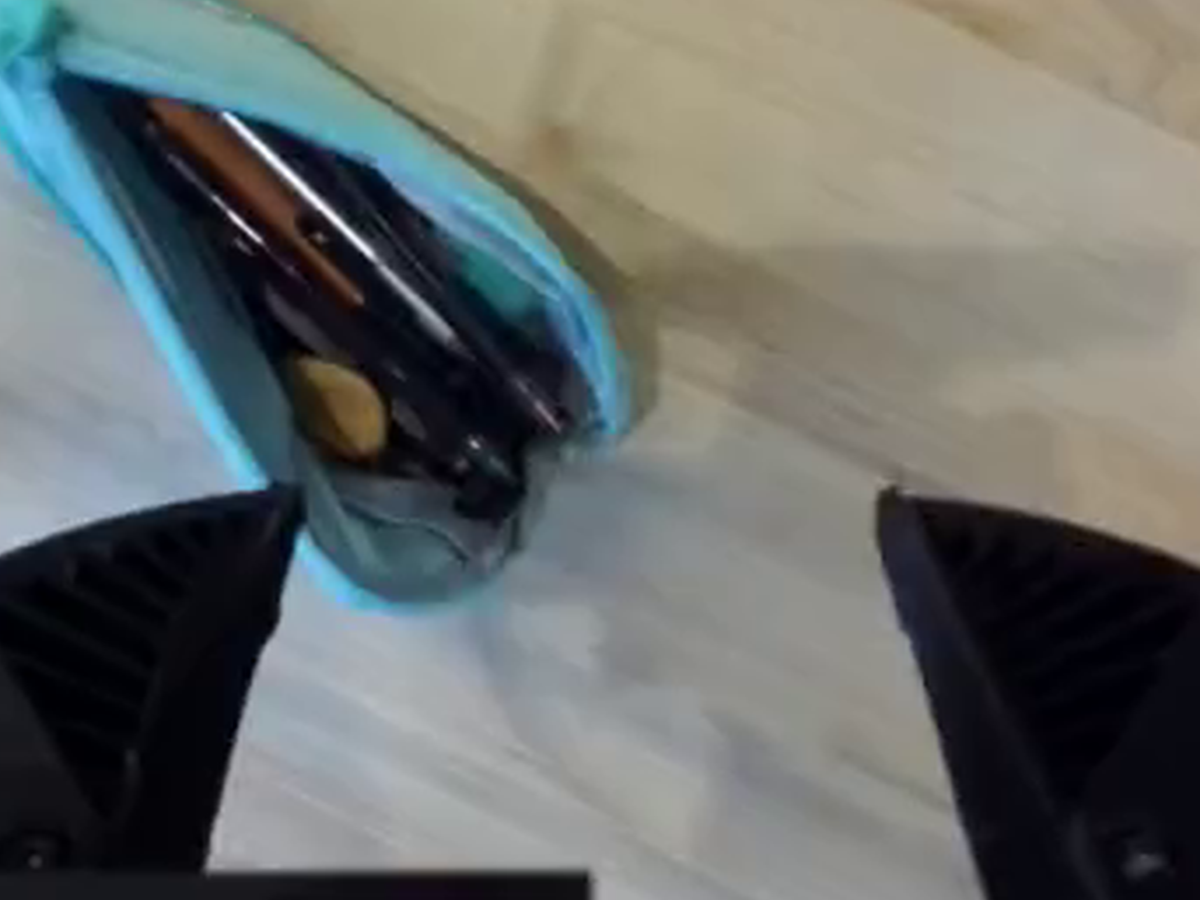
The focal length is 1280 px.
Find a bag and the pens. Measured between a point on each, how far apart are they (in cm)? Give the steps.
Bag: pixel (124, 57), depth ≈ 32.4 cm
Pens: pixel (344, 243), depth ≈ 38.1 cm
Gap in the image plane ≈ 6.0 cm
Depth gap = 38.1 - 32.4 = 5.7 cm
Total distance = √(gap in the image plane² + depth gap²) = √(6.0² + 5.7²) = 8.3 cm
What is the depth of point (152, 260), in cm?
33.6
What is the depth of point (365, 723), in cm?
43.4
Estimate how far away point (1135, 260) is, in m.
0.405
